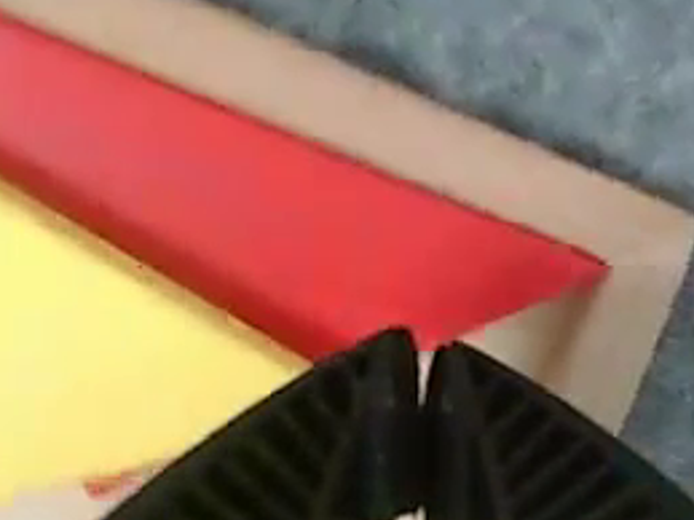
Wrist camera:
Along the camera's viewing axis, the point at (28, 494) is 16.6 cm out.
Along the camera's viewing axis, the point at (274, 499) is 10.4 cm out.
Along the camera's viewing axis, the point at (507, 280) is 15.9 cm out.
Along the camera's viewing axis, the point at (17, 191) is 15.7 cm out.
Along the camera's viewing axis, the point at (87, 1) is 15.2 cm out.
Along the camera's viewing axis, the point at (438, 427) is 11.9 cm out.
